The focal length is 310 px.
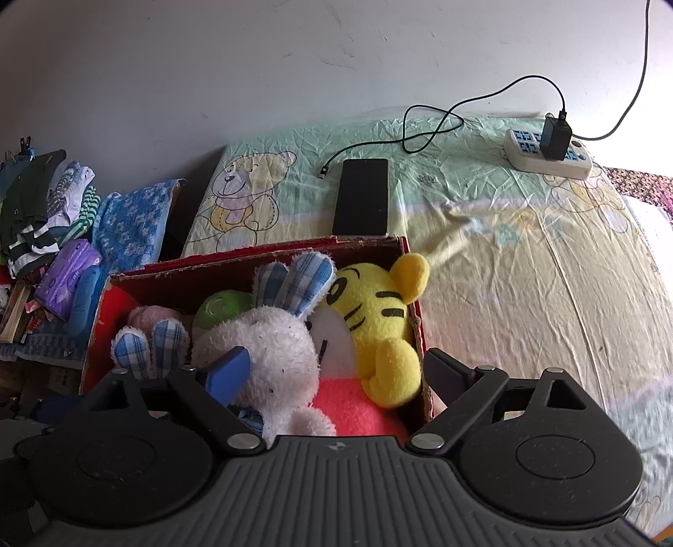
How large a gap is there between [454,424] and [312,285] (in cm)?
15.3

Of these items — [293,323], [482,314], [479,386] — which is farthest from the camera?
[482,314]

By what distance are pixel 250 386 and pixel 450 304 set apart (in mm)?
257

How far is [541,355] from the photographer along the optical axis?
0.941 feet

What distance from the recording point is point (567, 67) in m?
0.411

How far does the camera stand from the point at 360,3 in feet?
1.225

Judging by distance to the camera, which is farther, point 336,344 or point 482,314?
point 482,314

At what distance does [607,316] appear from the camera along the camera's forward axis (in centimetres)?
29.0

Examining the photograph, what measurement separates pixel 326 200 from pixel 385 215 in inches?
3.76

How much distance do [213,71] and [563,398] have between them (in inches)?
25.51

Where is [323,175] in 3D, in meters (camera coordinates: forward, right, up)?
(0.489, -0.024, 0.157)

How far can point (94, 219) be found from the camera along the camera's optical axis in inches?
21.70

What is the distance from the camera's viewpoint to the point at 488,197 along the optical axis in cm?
42.0

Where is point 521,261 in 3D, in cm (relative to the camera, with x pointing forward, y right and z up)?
(35.5, 23.4, 1.5)

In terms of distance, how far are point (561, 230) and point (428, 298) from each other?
0.241 metres

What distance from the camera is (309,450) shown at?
55mm

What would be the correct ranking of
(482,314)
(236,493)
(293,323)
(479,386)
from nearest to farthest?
(236,493) → (479,386) → (293,323) → (482,314)

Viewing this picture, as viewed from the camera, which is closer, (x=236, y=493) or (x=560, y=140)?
(x=236, y=493)

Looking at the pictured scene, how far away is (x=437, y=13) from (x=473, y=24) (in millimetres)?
71

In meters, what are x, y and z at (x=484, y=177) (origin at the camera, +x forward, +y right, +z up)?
(0.444, 0.231, 0.151)

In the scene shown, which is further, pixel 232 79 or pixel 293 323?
pixel 232 79

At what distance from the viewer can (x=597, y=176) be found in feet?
1.373

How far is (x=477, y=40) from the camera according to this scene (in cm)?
41.1
